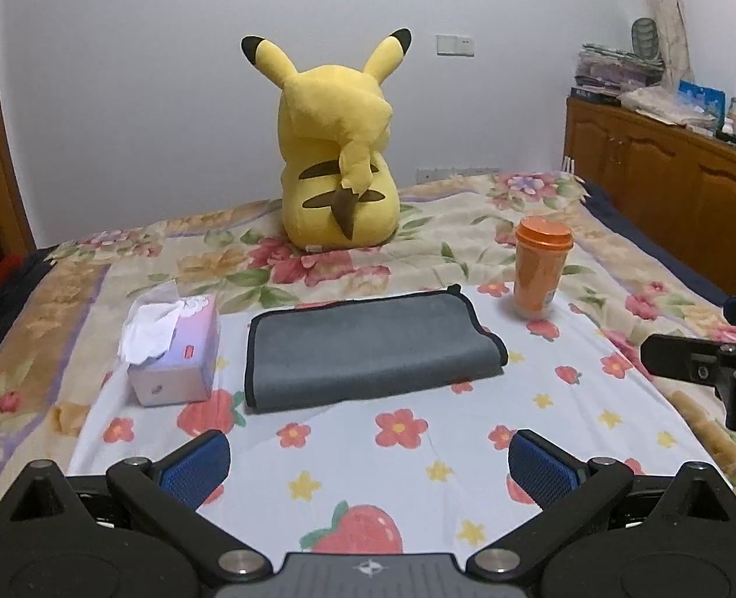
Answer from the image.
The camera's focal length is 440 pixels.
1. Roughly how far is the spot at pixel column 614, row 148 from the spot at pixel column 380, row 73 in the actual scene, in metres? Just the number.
1.262
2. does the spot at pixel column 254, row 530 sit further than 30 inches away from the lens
No
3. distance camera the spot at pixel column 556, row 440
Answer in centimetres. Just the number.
39.5
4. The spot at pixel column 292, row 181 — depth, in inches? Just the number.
32.3
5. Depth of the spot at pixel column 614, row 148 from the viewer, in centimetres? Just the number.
155.0
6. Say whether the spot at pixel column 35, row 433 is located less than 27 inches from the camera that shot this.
Yes
